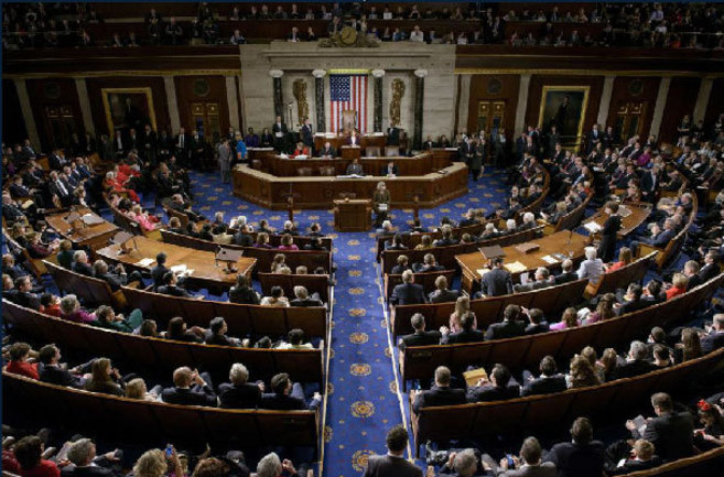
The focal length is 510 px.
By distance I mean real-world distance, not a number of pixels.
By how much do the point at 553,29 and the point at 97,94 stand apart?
15.0 meters

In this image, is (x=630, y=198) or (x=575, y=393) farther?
(x=630, y=198)

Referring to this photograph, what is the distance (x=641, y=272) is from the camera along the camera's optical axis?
776 cm

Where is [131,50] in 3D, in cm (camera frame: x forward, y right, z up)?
(1548, -700, 572)

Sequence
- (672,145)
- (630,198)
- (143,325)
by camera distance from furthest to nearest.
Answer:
(672,145), (630,198), (143,325)

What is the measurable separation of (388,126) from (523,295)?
11394mm

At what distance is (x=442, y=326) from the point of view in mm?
6219

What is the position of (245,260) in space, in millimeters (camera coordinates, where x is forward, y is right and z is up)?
(8086, -1854, -350)

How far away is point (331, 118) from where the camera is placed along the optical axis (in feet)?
55.2

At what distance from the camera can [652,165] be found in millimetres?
12320

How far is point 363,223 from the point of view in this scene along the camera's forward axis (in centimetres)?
1113

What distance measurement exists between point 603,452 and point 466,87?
47.4 feet

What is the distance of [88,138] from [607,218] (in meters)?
15.2

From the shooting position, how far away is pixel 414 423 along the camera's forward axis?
5.18m

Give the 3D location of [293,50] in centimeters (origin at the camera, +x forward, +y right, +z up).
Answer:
(1573, -211, 582)

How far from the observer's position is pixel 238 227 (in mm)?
9383

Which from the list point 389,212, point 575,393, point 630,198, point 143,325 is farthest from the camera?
point 389,212

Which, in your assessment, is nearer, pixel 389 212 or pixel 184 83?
pixel 389 212

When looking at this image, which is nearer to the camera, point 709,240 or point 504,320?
point 504,320

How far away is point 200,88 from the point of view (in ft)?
54.1

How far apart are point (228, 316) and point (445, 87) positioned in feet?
40.9

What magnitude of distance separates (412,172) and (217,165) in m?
6.36

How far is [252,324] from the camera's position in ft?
21.7
